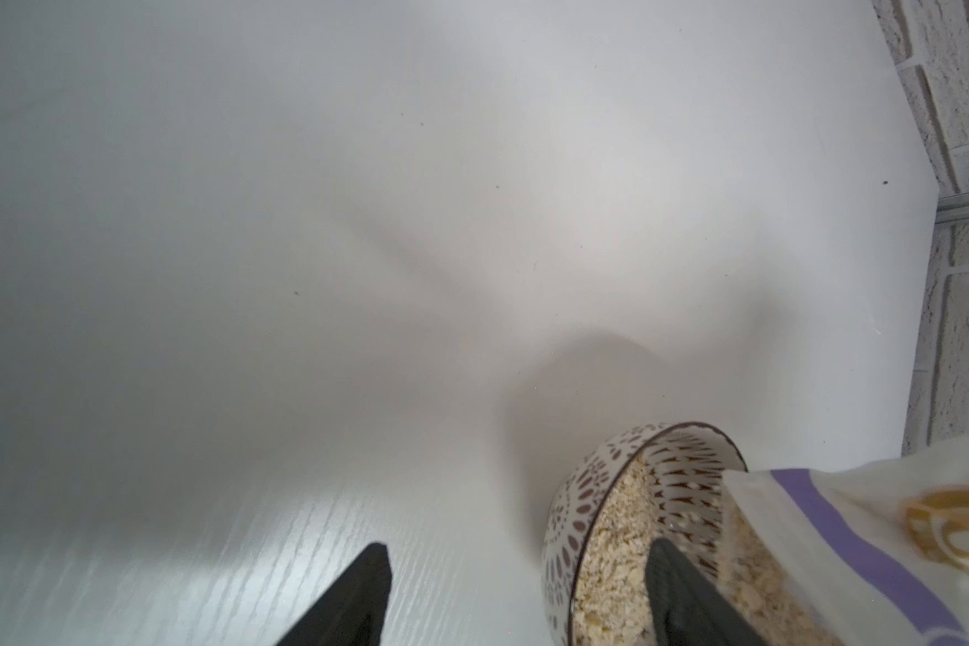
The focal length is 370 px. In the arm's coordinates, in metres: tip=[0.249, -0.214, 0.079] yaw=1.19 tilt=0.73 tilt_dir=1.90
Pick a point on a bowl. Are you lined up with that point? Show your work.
Bowl: pixel (690, 450)
Where the gripper would land if lowered straight down: (435, 471)
Gap right in the picture ≈ 0.104 m
Gap up in the picture ≈ 0.001 m
Picture right, in the arm's axes = (cos(yaw), sin(yaw)) = (cos(1.19), sin(1.19)) = (0.372, 0.928)
Picture up, in the arm's axes = (-sin(yaw), cos(yaw)) = (-0.928, 0.372)
Move = gap right × picture right + gap up × picture up = 0.104 × (0.372, 0.928) + 0.001 × (-0.928, 0.372) = (0.038, 0.097) m
New position = tip + move = (0.249, -0.214) + (0.038, 0.097) = (0.287, -0.117) m
Distance to move = √(0.038² + 0.097²) = 0.104 m
Lined up (within 0.02 m)? 0.104 ≥ 0.02, so no
